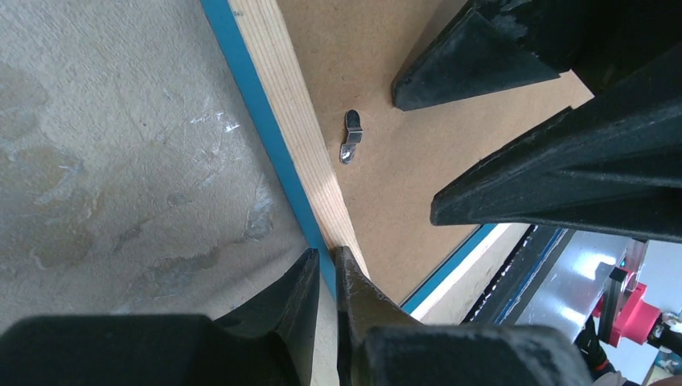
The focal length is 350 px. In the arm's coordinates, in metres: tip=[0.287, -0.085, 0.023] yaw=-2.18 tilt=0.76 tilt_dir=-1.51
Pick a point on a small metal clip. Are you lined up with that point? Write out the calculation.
Small metal clip: pixel (354, 130)
Where the gripper would land if it went straight down: (309, 240)
Error right in the picture ≈ 0.017 m
Error up in the picture ≈ 0.051 m
Picture right, in the arm's axes = (cos(yaw), sin(yaw)) = (cos(-2.18), sin(-2.18)) = (-0.572, -0.820)
Picture up, in the arm's axes = (-sin(yaw), cos(yaw)) = (0.820, -0.572)
Move = error right × picture right + error up × picture up = 0.017 × (-0.572, -0.820) + 0.051 × (0.820, -0.572) = (0.032, -0.043) m
New position = tip + move = (0.287, -0.085) + (0.032, -0.043) = (0.319, -0.128) m
Length of the move = √(0.032² + (-0.043)²) = 0.054 m
Lined up (within 0.02 m)? 0.054 ≥ 0.02, so no
